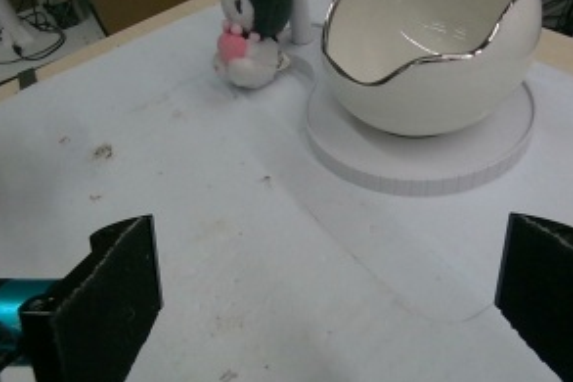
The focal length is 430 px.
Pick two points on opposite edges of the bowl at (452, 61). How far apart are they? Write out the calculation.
Actual span ≈ 12.1 cm
Edge pixels: (323, 61), (530, 61)
Span in the image = 530 - 323 = 207 px
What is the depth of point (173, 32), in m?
0.493
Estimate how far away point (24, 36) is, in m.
1.819
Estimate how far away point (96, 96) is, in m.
0.429
